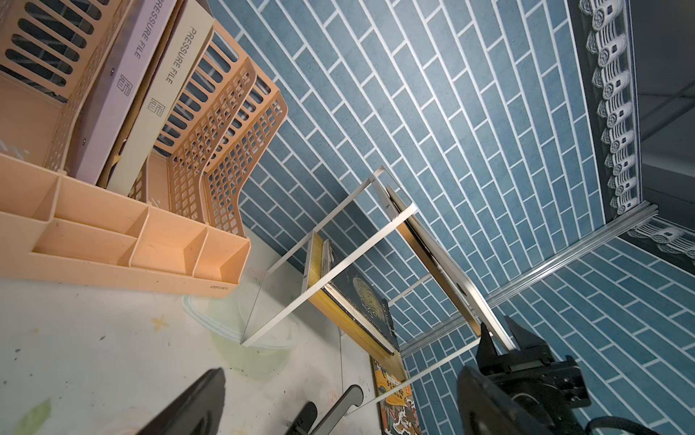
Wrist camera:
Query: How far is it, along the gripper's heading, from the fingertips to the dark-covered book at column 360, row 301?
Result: 11.0 inches from the fingertips.
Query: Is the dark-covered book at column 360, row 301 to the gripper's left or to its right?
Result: Right!
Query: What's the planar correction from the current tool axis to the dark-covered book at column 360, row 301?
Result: Move 1.4 inches to the right and 8.9 inches down.
